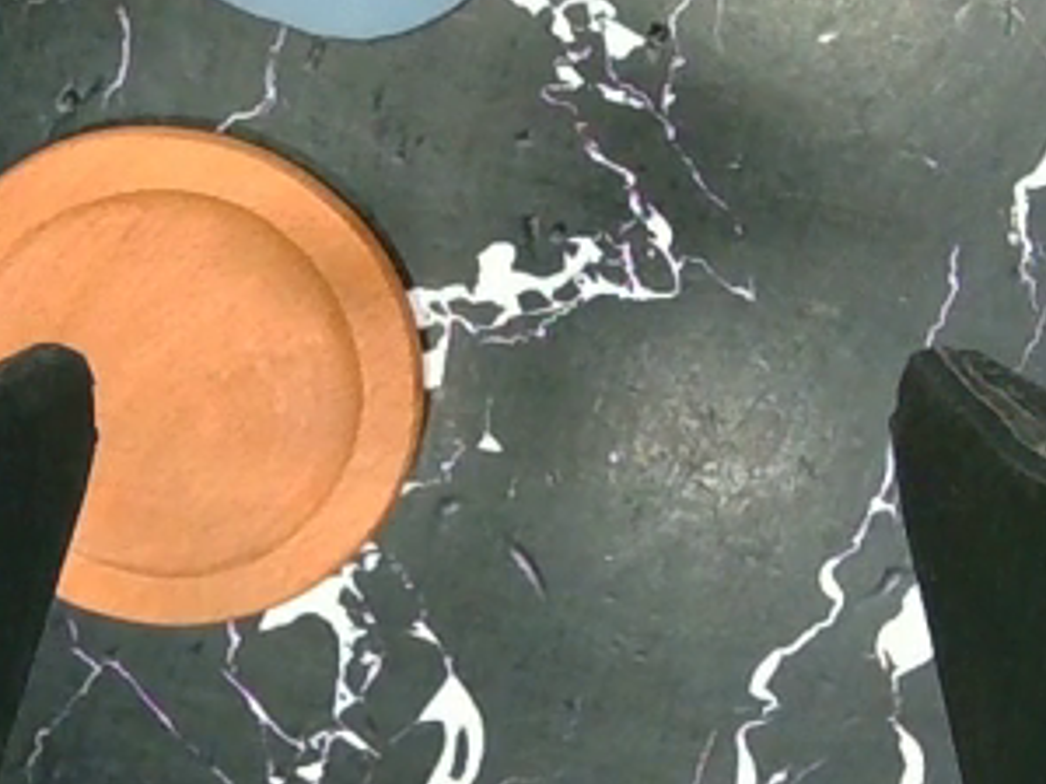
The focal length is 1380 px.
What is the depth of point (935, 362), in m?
0.14
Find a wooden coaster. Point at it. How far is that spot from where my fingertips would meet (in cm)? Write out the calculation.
Where the fingertips would meet: at (491, 371), depth ≈ 14.9 cm
Wooden coaster: at (162, 372), depth ≈ 23.9 cm
Ahead = object depth - fingertip depth = 23.9 - 14.9 = 9.0 cm
Right of the fingertips ≈ -6.2 cm
Down from the fingertips ≈ 1.0 cm
Straight-line distance = √(ahead² + right² + down²) = √(9.0² + (-6.2)² + 1.0²) = 11.0 cm
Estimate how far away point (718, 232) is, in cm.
23.9
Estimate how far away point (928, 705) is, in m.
0.25
